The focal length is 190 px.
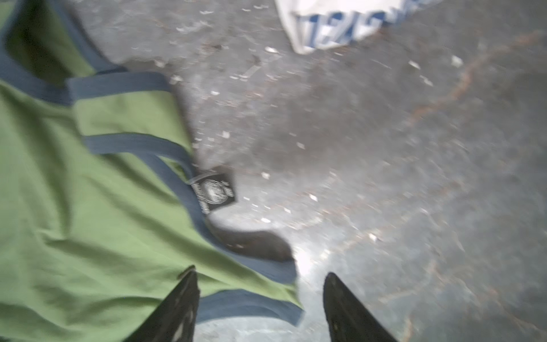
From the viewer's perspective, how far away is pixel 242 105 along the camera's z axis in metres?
0.212

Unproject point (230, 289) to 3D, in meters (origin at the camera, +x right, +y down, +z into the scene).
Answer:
(-0.036, 0.124, 0.213)

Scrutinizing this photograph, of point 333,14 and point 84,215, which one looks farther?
point 84,215

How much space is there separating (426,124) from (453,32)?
10.0 cm

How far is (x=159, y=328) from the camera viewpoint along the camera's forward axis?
0.062 meters

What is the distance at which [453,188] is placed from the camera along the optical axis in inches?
8.50

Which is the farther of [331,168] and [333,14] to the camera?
[331,168]

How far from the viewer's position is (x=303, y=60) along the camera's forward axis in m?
0.212

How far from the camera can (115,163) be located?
20.7 centimetres

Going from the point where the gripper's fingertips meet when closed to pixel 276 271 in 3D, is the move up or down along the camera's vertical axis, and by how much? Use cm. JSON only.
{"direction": "down", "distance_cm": 5.1}

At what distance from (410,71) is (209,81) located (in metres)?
0.224

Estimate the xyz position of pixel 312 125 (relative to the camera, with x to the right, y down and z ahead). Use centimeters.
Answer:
(5.4, -4.6, 21.3)

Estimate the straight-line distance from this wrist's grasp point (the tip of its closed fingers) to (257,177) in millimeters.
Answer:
126

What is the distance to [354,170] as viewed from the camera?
8.45 inches

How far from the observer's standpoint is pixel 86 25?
0.209 meters

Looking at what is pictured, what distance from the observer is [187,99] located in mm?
211

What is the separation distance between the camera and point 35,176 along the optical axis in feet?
0.677

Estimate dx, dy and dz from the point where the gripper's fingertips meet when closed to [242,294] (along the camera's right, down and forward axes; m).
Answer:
(-0.022, 0.079, 0.119)

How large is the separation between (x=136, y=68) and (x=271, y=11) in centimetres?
15.9

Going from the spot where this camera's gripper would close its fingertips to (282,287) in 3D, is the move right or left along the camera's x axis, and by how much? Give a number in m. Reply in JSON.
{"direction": "right", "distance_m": 0.022}

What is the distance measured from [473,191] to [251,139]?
25.6 cm

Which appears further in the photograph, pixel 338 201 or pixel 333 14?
pixel 338 201

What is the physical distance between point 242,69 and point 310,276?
0.749 feet

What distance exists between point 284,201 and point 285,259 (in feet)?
0.199

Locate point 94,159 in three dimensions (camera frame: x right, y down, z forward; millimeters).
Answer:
(-182, -11, 207)
